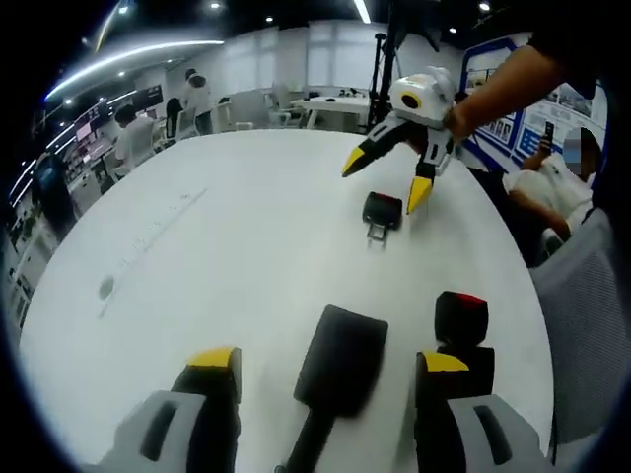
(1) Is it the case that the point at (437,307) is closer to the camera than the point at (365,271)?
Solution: yes
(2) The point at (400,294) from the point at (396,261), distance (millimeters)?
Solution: 44 mm
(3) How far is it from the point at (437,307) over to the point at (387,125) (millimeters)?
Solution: 250 mm
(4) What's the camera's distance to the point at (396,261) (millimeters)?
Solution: 224 mm
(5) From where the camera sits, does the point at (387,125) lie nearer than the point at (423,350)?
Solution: no
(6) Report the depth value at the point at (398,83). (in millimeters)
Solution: 179 mm
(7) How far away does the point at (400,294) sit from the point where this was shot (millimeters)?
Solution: 194 mm
